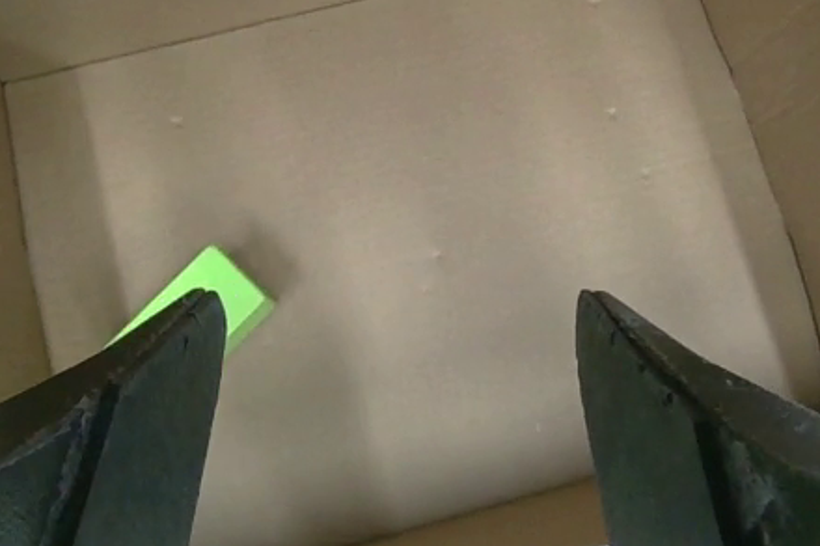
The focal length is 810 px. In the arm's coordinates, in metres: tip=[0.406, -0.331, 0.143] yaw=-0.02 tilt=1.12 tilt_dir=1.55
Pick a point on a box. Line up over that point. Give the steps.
Box: pixel (392, 27)
Spot straight below the gripper: (390, 358)
Offset right in the image: about 0.000 m
Offset up in the image: about 0.115 m
Image right, in the arm's axes = (cos(yaw), sin(yaw)) = (cos(-0.02), sin(-0.02)) = (1.000, -0.020)
Image up, in the arm's axes = (-sin(yaw), cos(yaw)) = (0.020, 1.000)
Move = offset right * image right + offset up * image up = 0.000 * (1.000, -0.020) + 0.115 * (0.020, 1.000) = (0.002, 0.115) m
New position = tip + move = (0.406, -0.331) + (0.002, 0.115) = (0.408, -0.216) m
Length of the move = sqrt(0.002^2 + 0.115^2) = 0.115 m
Already lined up (within 0.02 m)? 0.115 >= 0.02, so no
